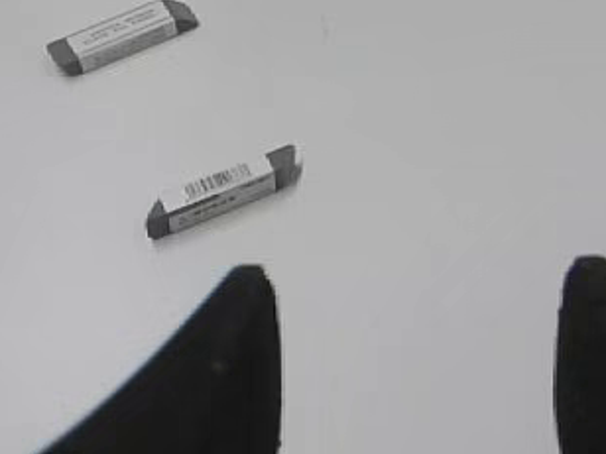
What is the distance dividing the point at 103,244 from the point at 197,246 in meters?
0.036

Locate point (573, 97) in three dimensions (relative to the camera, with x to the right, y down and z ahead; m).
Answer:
(0.121, -0.058, 0.419)

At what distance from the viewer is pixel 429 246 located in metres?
0.382

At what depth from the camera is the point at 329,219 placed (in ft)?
1.283

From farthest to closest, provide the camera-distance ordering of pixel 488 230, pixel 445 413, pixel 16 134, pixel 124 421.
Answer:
pixel 16 134 > pixel 488 230 > pixel 445 413 > pixel 124 421

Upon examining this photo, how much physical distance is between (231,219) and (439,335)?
9.5 cm

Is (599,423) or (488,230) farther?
(488,230)

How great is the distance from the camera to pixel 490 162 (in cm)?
40.2

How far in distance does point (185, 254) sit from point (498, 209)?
0.125 m

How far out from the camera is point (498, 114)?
1.363ft

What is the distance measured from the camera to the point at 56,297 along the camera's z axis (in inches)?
14.91

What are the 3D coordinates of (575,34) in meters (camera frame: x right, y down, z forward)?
(0.128, -0.091, 0.439)

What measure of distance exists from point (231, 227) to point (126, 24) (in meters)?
0.112

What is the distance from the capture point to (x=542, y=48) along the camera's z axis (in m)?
0.435

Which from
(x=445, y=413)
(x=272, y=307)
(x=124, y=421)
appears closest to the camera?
(x=124, y=421)

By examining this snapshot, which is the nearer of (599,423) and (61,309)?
(599,423)

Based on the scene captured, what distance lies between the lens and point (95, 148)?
0.413 m

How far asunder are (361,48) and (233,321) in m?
0.349

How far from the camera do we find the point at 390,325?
366mm

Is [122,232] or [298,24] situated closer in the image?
[122,232]

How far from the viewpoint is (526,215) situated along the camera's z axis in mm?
388

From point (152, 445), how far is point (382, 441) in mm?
270

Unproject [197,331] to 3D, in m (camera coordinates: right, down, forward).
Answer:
(-0.010, 0.010, 0.102)
